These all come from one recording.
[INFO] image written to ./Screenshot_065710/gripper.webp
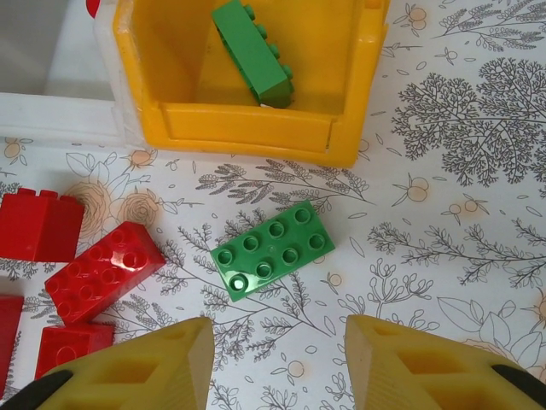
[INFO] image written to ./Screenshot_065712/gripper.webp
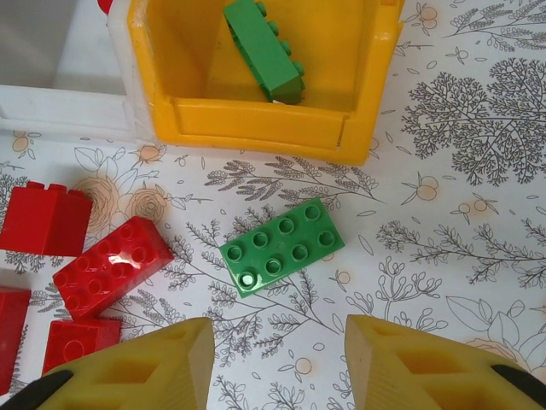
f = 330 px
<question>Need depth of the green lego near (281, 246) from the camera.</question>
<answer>7.2 in</answer>
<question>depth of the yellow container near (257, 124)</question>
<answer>6.9 in</answer>
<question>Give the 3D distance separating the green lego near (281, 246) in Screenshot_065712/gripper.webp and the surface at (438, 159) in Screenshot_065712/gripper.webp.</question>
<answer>4.3 in</answer>
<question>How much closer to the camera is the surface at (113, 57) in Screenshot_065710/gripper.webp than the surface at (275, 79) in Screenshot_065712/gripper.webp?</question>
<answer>1.0 in</answer>
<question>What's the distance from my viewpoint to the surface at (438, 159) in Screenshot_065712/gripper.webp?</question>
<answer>7.8 in</answer>
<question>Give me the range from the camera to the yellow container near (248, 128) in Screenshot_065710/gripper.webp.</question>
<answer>6.9 in</answer>
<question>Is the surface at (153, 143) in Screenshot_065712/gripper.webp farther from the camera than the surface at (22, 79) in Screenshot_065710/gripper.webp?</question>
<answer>no</answer>
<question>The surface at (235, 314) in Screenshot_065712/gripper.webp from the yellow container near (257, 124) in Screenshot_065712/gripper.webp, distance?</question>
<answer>4.4 in</answer>
